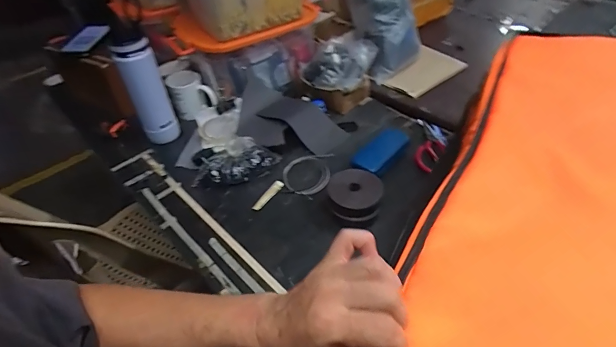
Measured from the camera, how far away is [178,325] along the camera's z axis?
0.349 meters

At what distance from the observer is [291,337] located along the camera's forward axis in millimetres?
297

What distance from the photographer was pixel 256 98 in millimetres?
879

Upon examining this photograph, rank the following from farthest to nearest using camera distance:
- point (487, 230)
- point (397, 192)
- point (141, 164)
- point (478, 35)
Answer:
point (478, 35), point (141, 164), point (397, 192), point (487, 230)

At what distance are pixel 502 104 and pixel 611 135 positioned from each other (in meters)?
0.133

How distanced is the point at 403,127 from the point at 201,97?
19.40 inches

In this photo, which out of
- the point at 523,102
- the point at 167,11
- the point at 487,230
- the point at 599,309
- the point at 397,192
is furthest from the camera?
the point at 167,11

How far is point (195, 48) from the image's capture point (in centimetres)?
84.6

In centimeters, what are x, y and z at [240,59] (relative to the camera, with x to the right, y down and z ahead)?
(-16.0, -26.8, 85.8)

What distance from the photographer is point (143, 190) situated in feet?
2.459

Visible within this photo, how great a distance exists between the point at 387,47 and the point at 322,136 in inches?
12.18

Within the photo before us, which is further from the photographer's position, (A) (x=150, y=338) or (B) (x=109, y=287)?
(B) (x=109, y=287)

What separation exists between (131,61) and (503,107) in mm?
677

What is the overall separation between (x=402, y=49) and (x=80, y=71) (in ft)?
2.702

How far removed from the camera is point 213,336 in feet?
1.102

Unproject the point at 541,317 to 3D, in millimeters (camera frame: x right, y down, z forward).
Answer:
(212, 131, 331)

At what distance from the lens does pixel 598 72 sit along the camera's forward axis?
558 mm

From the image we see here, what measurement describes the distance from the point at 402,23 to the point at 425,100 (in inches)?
8.22

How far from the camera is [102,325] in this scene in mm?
355

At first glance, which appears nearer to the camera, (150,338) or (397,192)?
(150,338)

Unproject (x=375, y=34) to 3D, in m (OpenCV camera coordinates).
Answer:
(0.173, -0.357, 0.934)

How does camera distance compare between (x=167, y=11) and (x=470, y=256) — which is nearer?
(x=470, y=256)

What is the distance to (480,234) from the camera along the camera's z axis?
15.22 inches
